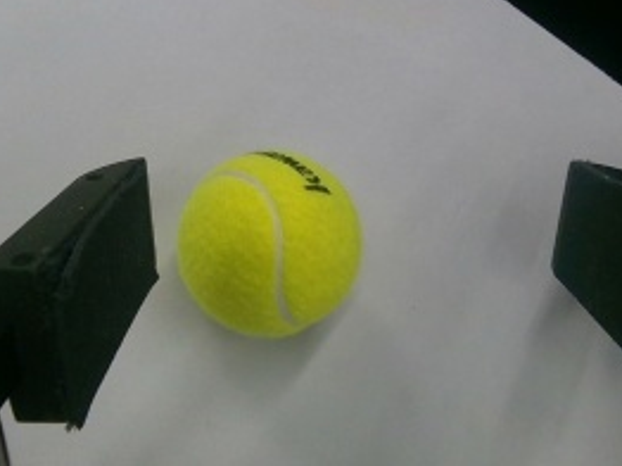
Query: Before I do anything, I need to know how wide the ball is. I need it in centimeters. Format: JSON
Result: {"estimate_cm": 6.1}
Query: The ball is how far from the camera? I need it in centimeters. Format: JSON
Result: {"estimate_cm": 15.9}
